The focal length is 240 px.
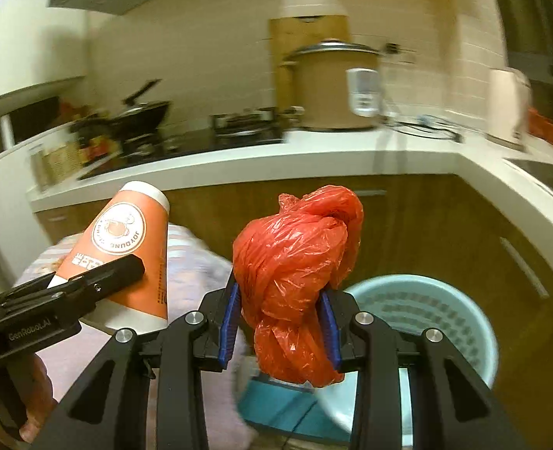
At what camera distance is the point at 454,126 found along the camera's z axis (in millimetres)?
586

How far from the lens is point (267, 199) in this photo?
50.3cm

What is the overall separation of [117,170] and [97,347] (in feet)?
1.693

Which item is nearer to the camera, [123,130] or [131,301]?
[131,301]

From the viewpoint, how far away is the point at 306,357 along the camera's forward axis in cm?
9.5

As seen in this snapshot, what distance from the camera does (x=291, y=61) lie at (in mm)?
512

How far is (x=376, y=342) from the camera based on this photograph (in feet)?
0.205

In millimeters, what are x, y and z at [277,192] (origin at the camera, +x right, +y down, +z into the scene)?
(2, -68, 490)

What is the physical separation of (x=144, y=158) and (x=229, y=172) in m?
0.309

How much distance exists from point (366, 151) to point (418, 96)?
73.3 cm

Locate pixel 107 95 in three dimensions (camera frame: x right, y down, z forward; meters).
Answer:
(-0.910, -0.676, 0.889)

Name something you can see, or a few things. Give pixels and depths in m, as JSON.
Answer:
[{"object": "knotted red plastic bag", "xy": [295, 274], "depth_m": 0.091}, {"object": "white kitchen counter", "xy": [319, 153], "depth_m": 0.424}, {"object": "light blue perforated trash basket", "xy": [446, 312], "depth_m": 0.305}]

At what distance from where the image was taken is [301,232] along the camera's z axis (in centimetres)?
10.0

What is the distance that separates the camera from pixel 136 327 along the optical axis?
122mm

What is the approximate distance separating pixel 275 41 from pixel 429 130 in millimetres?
668

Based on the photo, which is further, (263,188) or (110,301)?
(263,188)

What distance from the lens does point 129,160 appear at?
618 millimetres

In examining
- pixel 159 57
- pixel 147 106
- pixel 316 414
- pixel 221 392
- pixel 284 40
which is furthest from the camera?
pixel 159 57
